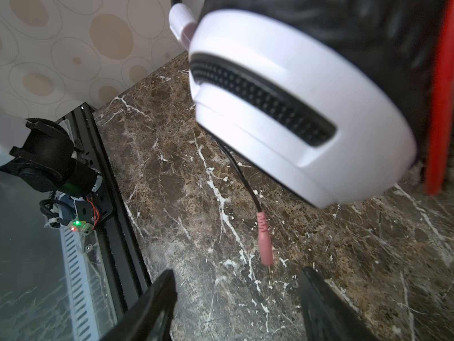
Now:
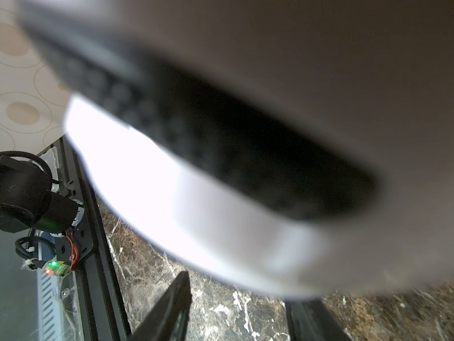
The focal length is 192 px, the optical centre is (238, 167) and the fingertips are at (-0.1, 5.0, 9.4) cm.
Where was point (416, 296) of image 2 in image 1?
[388, 256]
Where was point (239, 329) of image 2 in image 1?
[244, 278]
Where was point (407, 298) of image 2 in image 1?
[381, 256]
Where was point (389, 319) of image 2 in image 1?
[365, 272]
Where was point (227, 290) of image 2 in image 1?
[234, 248]
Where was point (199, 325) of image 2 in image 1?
[210, 275]
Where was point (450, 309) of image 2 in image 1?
[412, 265]
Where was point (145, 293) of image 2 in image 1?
[162, 249]
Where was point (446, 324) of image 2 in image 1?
[408, 276]
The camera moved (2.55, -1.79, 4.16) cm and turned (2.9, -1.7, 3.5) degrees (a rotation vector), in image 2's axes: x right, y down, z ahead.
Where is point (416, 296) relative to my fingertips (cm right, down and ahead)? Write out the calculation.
Match in image 1: (388, 256)
Lens distortion: small
Without the rotation = (388, 256) rotated by (-2.9, 1.7, -3.5) degrees = (407, 260)
Disparity in y = 260 - 296 = -36 px
Pixels from centre = 260 - 167 = 93 px
Depth = (focal length · move down - pixels from centre · move ahead) / disparity = (192 · (-1.79) - 93 · 4.16) / (-36) = (-343.68 - 386.88) / (-36) = -730.56 / (-36) = 20.3 cm
Right of the camera ≈ 19.0 cm
Down from the camera ≈ 12.8 cm
From the fingertips = (right, down, depth) - fingertips = (19.0, 12.8, 20.3) - (-0.1, 5.0, 9.4) = (19.1, 7.8, 10.9) cm
Between the fingers? no
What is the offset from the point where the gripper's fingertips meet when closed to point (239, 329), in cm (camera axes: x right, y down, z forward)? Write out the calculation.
Match in image 1: (244, 278)
Lens distortion: small
Without the rotation = (244, 278) rotated by (-2.9, 1.7, -3.5) degrees = (257, 291)
Disparity in y = 291 - 329 = -38 px
Pixels from centre = 291 - 167 = 124 px
Depth = (focal length · move down - pixels from centre · move ahead) / disparity = (192 · (-1.79) - 124 · 4.16) / (-38) = (-343.68 - 515.84) / (-38) = -859.52 / (-38) = 22.6 cm
Right of the camera ≈ 0.2 cm
Down from the camera ≈ 17.9 cm
From the fingertips = (right, down, depth) - fingertips = (0.2, 17.9, 22.6) - (-0.1, 5.0, 9.4) = (0.3, 12.9, 13.2) cm
Between the fingers? no
